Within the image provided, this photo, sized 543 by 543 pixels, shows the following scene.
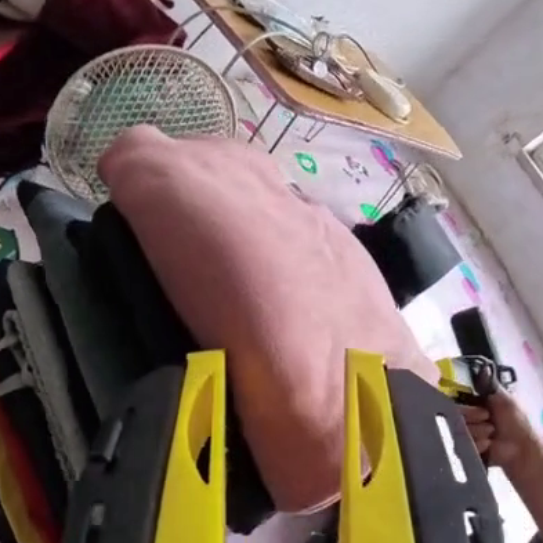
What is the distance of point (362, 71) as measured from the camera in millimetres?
1319

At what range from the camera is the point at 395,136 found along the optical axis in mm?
1272

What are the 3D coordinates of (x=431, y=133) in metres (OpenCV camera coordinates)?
(0.661, -0.603, 1.535)

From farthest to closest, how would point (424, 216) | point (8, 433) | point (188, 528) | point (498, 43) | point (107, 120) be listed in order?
point (498, 43) → point (424, 216) → point (107, 120) → point (8, 433) → point (188, 528)

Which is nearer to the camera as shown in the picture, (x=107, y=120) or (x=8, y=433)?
(x=8, y=433)

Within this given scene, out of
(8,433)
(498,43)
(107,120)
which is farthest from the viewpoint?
(498,43)

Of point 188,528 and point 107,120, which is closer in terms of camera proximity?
point 188,528

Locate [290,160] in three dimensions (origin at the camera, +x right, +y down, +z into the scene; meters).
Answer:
(0.100, -0.586, 2.042)

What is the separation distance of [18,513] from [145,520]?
2.715 feet

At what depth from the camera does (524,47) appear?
8.127 ft

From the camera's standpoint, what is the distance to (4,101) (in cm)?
96.2

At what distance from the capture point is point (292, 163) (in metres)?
2.032

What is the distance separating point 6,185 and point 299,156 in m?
1.500

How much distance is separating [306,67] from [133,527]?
3.694 ft

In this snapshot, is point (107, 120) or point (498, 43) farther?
point (498, 43)

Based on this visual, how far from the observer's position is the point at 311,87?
1.026 meters

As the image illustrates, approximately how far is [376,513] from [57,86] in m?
1.338

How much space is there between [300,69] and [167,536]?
110.4 cm

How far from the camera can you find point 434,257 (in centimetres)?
164.2

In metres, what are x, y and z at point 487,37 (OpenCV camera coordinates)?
(1.740, -2.033, 2.704)

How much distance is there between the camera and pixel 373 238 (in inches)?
64.51

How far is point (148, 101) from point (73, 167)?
0.750 feet

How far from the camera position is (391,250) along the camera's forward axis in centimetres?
161.8
